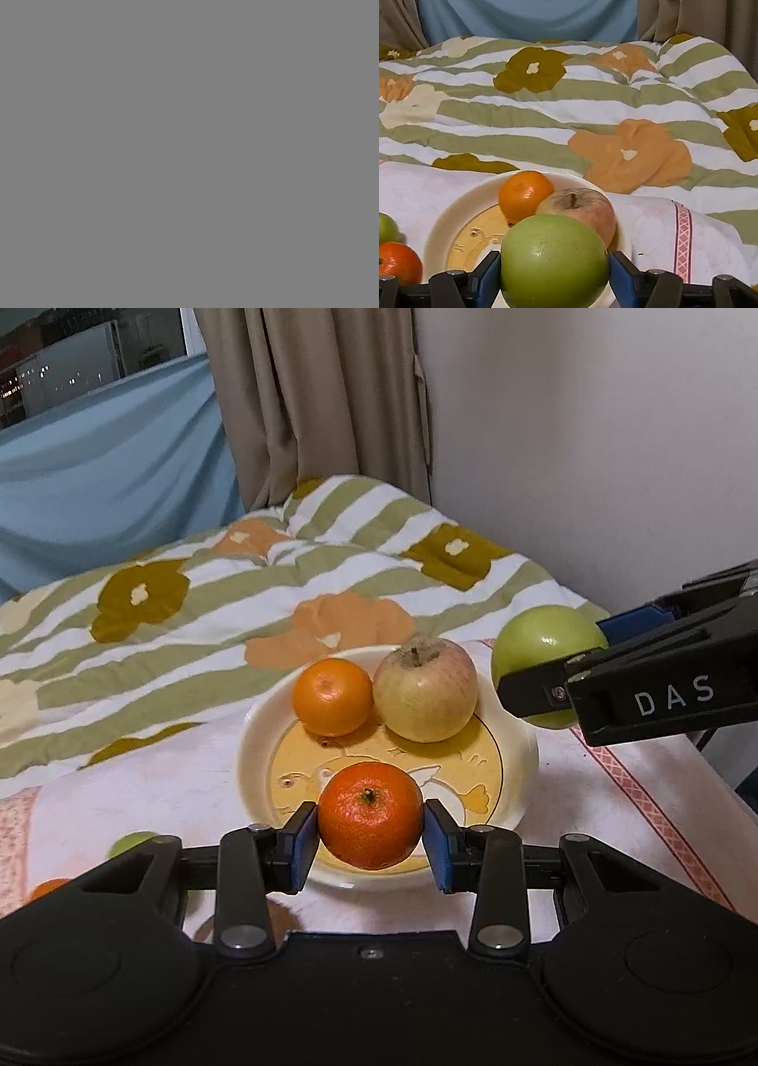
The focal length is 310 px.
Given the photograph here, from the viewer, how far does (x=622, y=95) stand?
819mm

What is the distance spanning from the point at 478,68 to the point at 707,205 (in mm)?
876

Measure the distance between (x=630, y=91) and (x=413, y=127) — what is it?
64.1 centimetres

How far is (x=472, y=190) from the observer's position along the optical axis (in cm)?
33.3

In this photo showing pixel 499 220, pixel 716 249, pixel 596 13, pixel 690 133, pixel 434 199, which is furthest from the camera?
pixel 596 13

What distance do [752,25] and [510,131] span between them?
1087 mm

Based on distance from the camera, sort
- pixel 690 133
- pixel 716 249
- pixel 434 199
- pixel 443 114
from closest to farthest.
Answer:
pixel 716 249 < pixel 434 199 < pixel 690 133 < pixel 443 114

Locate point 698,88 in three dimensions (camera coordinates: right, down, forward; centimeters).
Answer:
(40.8, -21.1, 91.4)

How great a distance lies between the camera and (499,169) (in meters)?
0.68

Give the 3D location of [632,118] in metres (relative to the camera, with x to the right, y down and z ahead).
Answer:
(0.161, -0.090, 0.779)

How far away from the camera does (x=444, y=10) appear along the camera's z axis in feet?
4.84

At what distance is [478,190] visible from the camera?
0.34 metres

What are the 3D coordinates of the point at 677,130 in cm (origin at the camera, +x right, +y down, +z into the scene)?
(26.0, -6.0, 71.5)

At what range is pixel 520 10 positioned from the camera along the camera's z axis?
1.42 metres

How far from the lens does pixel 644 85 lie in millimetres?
842

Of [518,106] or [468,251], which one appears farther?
[518,106]

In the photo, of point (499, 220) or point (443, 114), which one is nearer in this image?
point (499, 220)

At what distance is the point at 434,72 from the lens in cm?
107.7

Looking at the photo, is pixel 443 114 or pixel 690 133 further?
pixel 443 114

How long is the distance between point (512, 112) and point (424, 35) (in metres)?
1.12

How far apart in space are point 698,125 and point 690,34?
1.776ft

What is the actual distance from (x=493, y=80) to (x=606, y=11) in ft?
2.32

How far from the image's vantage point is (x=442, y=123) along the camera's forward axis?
0.86 meters
